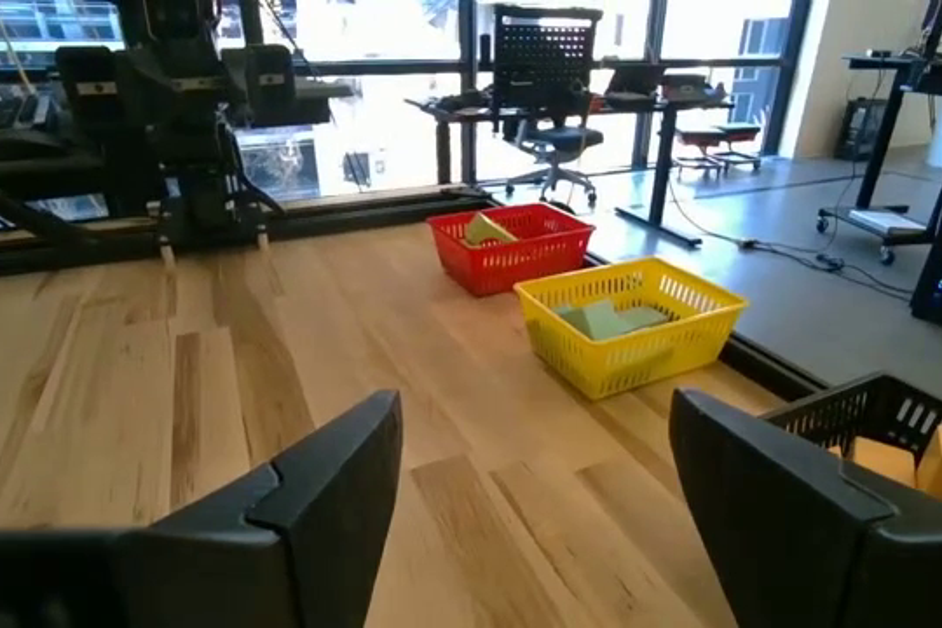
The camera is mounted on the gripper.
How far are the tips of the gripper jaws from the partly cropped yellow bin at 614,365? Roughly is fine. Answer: about 30cm
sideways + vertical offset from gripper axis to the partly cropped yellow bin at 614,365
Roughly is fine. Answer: right: 8cm / down: 12cm
